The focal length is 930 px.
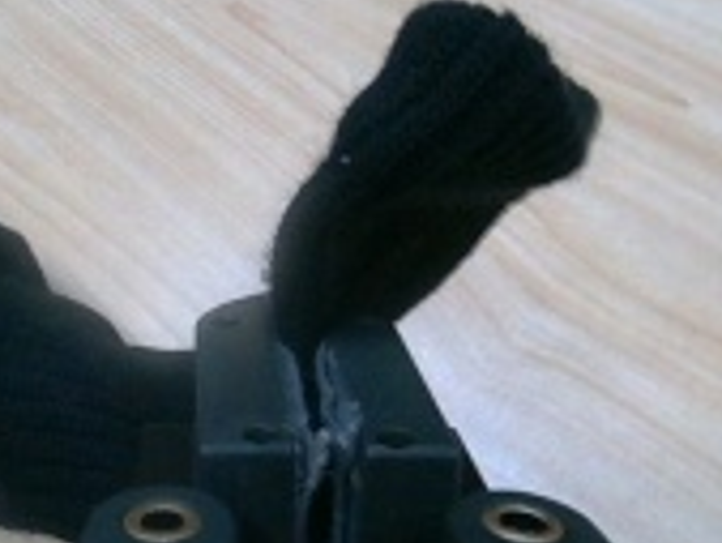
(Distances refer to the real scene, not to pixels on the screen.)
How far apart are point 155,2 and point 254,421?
0.290 metres

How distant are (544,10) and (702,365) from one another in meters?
0.148

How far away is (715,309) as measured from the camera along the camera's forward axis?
247mm

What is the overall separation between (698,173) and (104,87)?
183mm

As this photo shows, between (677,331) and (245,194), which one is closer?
(677,331)

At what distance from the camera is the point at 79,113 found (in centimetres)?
29.7

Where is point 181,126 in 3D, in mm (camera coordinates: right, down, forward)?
(-57, -46, 292)

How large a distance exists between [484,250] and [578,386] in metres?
0.047

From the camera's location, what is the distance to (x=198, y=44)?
1.053ft

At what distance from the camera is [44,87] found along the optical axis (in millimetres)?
306

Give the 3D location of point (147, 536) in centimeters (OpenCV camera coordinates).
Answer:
(-1.6, 2.0, 6.7)

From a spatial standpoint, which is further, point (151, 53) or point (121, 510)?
point (151, 53)

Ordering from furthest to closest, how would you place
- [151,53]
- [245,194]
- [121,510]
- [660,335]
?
[151,53], [245,194], [660,335], [121,510]

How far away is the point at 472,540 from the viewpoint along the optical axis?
0.233ft

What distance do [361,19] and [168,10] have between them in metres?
0.069

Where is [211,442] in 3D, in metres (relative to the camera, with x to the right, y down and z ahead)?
(-0.013, 0.014, 0.077)

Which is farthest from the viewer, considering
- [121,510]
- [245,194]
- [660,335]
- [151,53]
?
[151,53]

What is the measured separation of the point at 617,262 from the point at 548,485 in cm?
7.1

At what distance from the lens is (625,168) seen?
0.921 ft

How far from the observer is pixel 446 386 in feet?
0.750

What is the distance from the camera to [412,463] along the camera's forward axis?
0.076m

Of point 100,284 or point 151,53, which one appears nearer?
point 100,284

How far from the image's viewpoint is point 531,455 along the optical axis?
8.54 inches
